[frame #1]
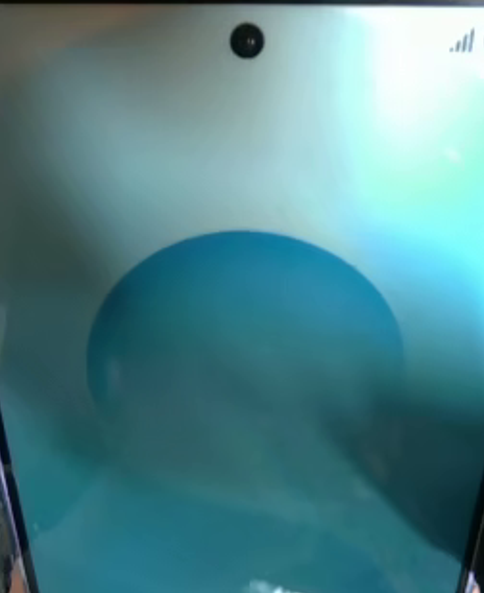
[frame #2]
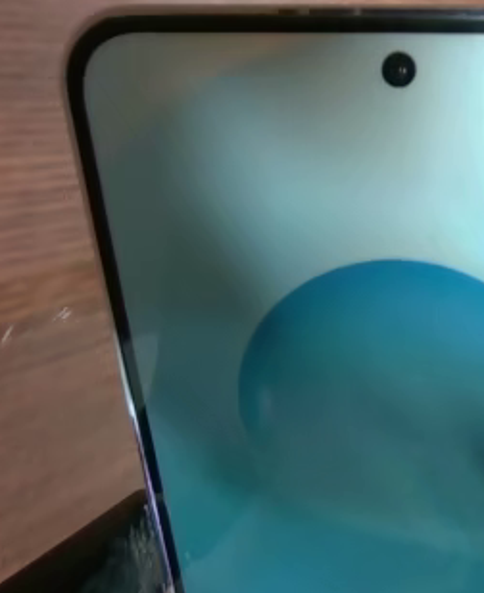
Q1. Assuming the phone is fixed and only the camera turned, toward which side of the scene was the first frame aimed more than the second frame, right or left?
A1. right

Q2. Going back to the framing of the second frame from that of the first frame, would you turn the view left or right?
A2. left

